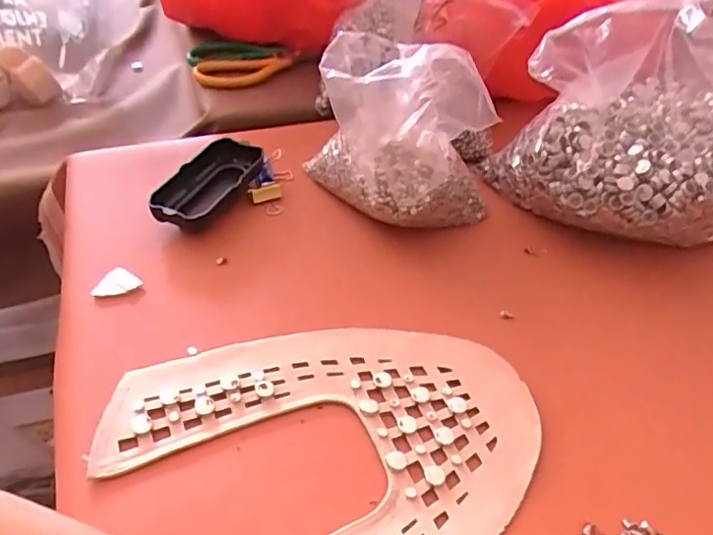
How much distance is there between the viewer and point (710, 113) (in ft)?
1.519

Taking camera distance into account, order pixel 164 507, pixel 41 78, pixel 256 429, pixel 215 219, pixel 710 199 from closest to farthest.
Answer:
pixel 164 507 < pixel 256 429 < pixel 710 199 < pixel 215 219 < pixel 41 78

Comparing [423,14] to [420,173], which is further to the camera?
[423,14]

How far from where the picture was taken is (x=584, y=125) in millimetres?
468

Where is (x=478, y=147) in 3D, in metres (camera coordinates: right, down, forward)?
(0.119, -0.118, 0.585)

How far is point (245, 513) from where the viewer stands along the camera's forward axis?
317 millimetres

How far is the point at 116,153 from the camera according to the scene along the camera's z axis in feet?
1.920

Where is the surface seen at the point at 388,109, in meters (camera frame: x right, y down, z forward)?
(0.026, -0.125, 0.474)

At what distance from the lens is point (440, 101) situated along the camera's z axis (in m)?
0.436

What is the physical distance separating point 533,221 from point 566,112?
3.91 inches

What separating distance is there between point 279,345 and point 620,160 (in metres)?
0.283

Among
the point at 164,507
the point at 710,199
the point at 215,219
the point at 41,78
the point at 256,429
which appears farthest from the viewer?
the point at 41,78

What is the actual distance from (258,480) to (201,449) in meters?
0.041

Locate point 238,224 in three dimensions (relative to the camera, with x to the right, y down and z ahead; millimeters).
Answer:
(-101, -37, 513)

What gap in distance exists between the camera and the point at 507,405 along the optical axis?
373mm

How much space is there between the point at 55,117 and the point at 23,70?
0.069 meters

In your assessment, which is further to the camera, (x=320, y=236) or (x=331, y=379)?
(x=320, y=236)

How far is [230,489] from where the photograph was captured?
33.1 centimetres

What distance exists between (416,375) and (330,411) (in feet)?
0.205

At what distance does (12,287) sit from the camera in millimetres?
731

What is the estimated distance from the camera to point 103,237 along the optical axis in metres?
0.568

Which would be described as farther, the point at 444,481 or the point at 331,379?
the point at 331,379

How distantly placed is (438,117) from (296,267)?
0.567 ft
